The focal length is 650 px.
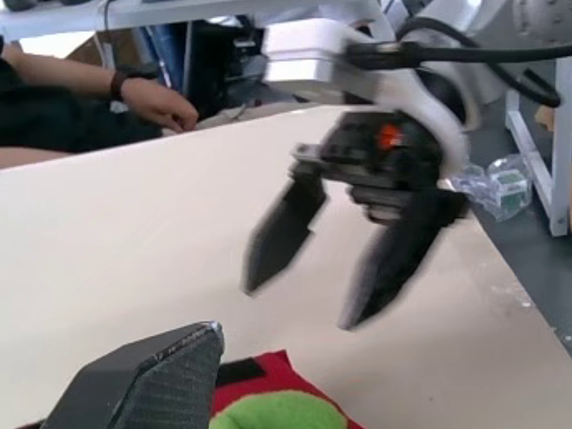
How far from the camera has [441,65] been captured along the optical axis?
319mm

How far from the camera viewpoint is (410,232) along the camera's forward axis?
291 mm

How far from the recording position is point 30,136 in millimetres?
1059

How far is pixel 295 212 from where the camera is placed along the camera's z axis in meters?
0.36

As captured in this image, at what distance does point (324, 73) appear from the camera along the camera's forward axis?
0.885 feet

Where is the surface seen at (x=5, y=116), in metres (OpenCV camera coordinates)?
(-0.413, -0.142, 1.056)

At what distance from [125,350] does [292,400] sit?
21.2 cm

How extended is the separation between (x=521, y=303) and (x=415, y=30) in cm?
18.1

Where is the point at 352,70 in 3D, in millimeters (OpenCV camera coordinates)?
(29, -61, 285)

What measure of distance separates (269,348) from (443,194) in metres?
0.16

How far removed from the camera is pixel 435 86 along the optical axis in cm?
31.9

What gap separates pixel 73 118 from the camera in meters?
1.08

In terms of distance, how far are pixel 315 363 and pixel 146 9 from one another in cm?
114.7

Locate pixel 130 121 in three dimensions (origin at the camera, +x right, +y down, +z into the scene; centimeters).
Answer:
(-25.2, -15.0, 114.3)

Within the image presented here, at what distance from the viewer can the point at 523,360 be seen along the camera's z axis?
0.35m

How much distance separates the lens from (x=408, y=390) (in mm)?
350

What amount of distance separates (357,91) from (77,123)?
86.5 centimetres

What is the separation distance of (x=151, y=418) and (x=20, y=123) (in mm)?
1062
